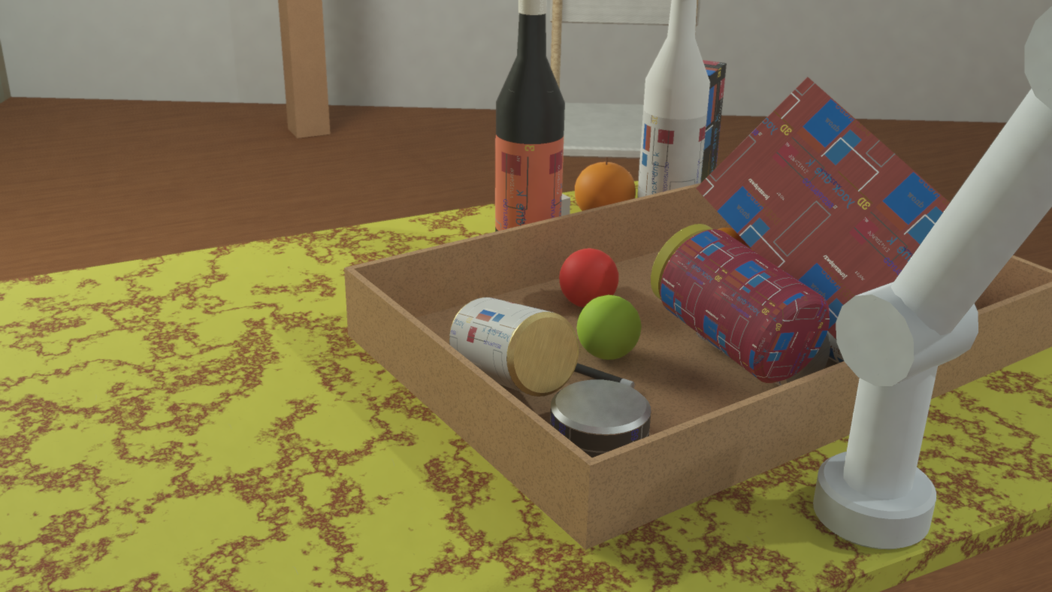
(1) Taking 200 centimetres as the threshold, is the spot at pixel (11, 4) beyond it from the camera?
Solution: yes
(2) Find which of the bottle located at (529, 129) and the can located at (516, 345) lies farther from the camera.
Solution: the bottle
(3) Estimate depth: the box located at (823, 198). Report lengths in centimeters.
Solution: 99.8 centimetres
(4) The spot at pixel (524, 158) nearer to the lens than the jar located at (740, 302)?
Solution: no
